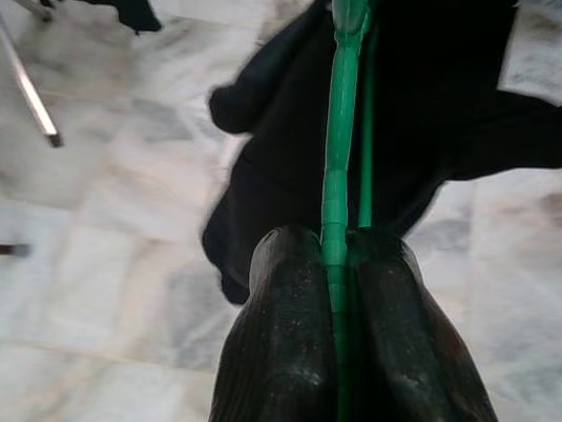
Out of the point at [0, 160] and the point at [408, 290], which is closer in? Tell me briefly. The point at [408, 290] sits closer.
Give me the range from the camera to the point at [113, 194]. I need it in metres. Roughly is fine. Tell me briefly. I'd say 0.92 m.
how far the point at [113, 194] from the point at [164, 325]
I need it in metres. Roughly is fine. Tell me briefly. 0.30 m or so.
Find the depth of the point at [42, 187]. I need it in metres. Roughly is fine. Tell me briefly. Its depth is about 0.92 m.
